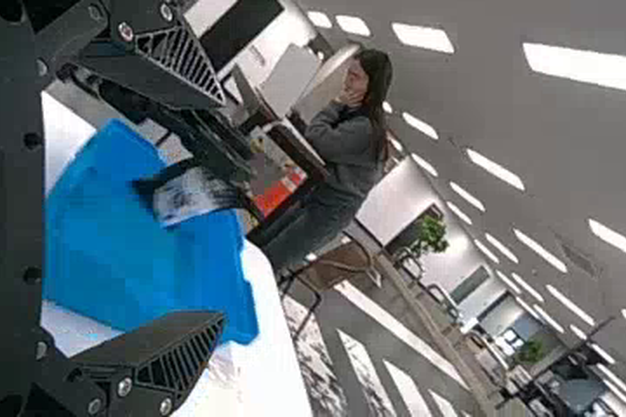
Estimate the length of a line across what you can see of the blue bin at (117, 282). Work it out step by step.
True span ≈ 22.9 cm
Opposite edges: (55, 185), (250, 342)
Span in the image = √((250 − 55)² + (342 − 185)²) = 250 px
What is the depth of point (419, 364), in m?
4.692
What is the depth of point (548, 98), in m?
3.294
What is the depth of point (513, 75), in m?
3.485
